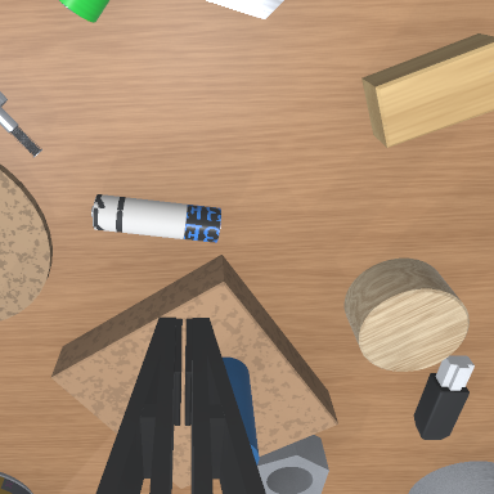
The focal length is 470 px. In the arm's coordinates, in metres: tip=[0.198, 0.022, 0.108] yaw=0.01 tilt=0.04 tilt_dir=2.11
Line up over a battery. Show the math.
Battery: pixel (156, 218)
Spot straight below the gripper: (192, 165)
Offset right in the picture ≈ -0.014 m
Offset up in the picture ≈ -0.017 m
Picture right, in the arm's axes = (cos(yaw), sin(yaw)) = (cos(0.01), sin(0.01)) = (1.000, 0.010)
Picture up, in the arm's axes = (-sin(yaw), cos(yaw)) = (-0.010, 1.000)
Move = offset right × picture right + offset up × picture up = -0.014 × (1.000, 0.010) + (-0.017) × (-0.010, 1.000) = (-0.014, -0.017) m
Target = tip + move = (0.198, 0.022) + (-0.014, -0.017) = (0.184, 0.005) m
Distance to move = √((-0.014)² + (-0.017)²) = 0.022 m
Lined up to begin with (within 0.02 m)? 0.022 ≥ 0.02, so no
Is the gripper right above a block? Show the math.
Block: pixel (438, 89)
Spot straight below the gripper: (192, 165)
Offset right in the picture ≈ 0.079 m
Offset up in the picture ≈ 0.034 m
Picture right, in the arm's axes = (cos(yaw), sin(yaw)) = (cos(0.01), sin(0.01)) = (1.000, 0.010)
Picture up, in the arm's axes = (-sin(yaw), cos(yaw)) = (-0.010, 1.000)
Move = offset right × picture right + offset up × picture up = 0.079 × (1.000, 0.010) + 0.034 × (-0.010, 1.000) = (0.079, 0.035) m
Target = tip + move = (0.198, 0.022) + (0.079, 0.035) = (0.277, 0.057) m
Distance to move = √(0.079² + 0.035²) = 0.086 m
Lined up (within 0.02 m)? 0.086 ≥ 0.02, so no
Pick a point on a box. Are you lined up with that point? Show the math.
Box: pixel (241, 337)
Spot straight below the gripper: (192, 165)
Offset right in the picture ≈ 0.022 m
Offset up in the picture ≈ -0.068 m
Picture right, in the arm's axes = (cos(yaw), sin(yaw)) = (cos(0.01), sin(0.01)) = (1.000, 0.010)
Picture up, in the arm's axes = (-sin(yaw), cos(yaw)) = (-0.010, 1.000)
Move = offset right × picture right + offset up × picture up = 0.022 × (1.000, 0.010) + (-0.068) × (-0.010, 1.000) = (0.023, -0.068) m
Target = tip + move = (0.198, 0.022) + (0.023, -0.068) = (0.221, -0.046) m
Distance to move = √(0.023² + (-0.068)²) = 0.072 m
Lined up (within 0.02 m)? 0.072 ≥ 0.02, so no
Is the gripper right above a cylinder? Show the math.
Cylinder: pixel (405, 315)
Spot straight below the gripper: (192, 165)
Offset right in the picture ≈ 0.087 m
Offset up in the picture ≈ -0.052 m
Picture right, in the arm's axes = (cos(yaw), sin(yaw)) = (cos(0.01), sin(0.01)) = (1.000, 0.010)
Picture up, in the arm's axes = (-sin(yaw), cos(yaw)) = (-0.010, 1.000)
Move = offset right × picture right + offset up × picture up = 0.087 × (1.000, 0.010) + (-0.052) × (-0.010, 1.000) = (0.088, -0.051) m
Target = tip + move = (0.198, 0.022) + (0.088, -0.051) = (0.286, -0.029) m
Distance to move = √(0.088² + (-0.051)²) = 0.102 m
Lined up (within 0.02 m)? 0.102 ≥ 0.02, so no
